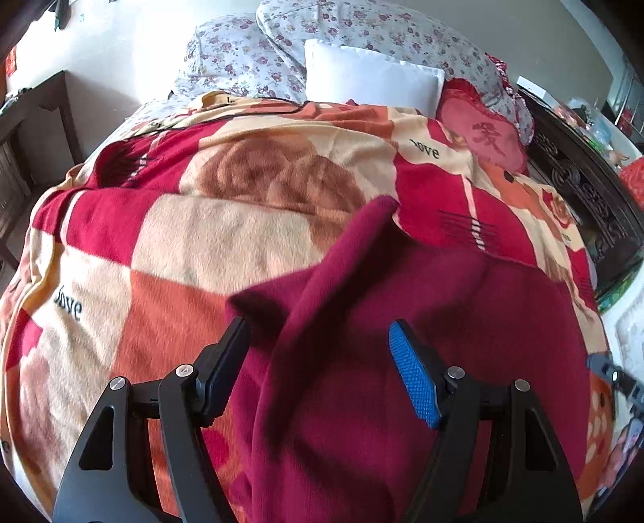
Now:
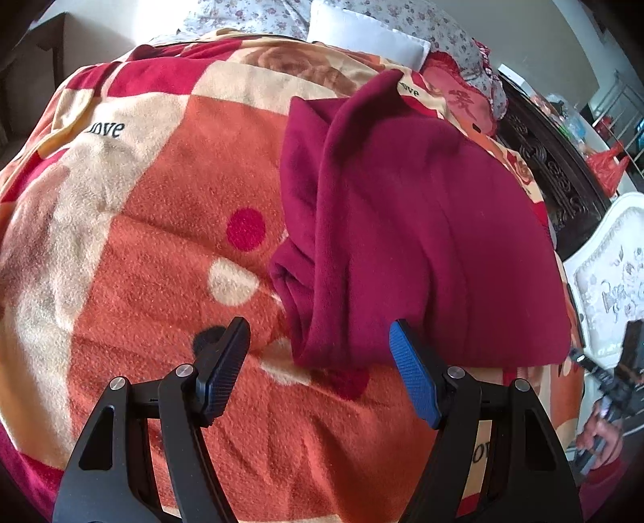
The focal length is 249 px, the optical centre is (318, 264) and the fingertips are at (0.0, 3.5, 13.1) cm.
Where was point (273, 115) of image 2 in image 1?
[222, 300]
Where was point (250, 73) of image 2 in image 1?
[190, 226]
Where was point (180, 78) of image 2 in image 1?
[120, 237]
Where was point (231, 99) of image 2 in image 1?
[171, 278]
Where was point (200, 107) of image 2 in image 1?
[142, 289]
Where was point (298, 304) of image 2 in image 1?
out of view
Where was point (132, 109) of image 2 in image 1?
[85, 281]
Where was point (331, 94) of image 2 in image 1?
[304, 235]
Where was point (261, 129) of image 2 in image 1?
[211, 321]
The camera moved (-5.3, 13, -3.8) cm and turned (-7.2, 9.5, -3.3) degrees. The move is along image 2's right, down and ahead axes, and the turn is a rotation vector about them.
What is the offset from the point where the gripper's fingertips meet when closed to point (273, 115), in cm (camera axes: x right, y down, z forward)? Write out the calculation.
Match in image 1: (222, 300)
Lens distortion: too large to triangulate
Depth by eye ~ 18.6 cm
Right of the camera ~ -3.9 cm
Down from the camera ~ -12.9 cm
Offset = (right, down, depth) - fingertips = (-3.9, -12.9, 18.6) - (0.0, 3.5, 13.1) = (-3.9, -16.4, 5.5) cm
Between the fingers? no
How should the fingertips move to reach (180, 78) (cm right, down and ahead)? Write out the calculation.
Match in image 1: (120, 237)
Lens distortion: large, but it mostly cancels out here
Corrected for the turn = (120, 237) rotated by (7.2, -9.5, 3.3) degrees = (38, 182)
Parallax in x = 38 - 180 = -142 px
Pixels from centre = 38 - 318 = -280 px
Depth = (focal length * move right - pixels from centre * move ahead) / parallax = (249 * (-5.3) - (-280) * (-3.8)) / (-142) = (-1319.7 - 1064) / (-142) = -2383.7 / (-142) = 16.8 cm
Right of the camera ~ -13.9 cm
Down from the camera ~ -18.6 cm
Offset = (right, down, depth) - fingertips = (-13.9, -18.6, 16.8) - (0.0, 3.5, 13.1) = (-13.9, -22.1, 3.7) cm
Between the fingers? no
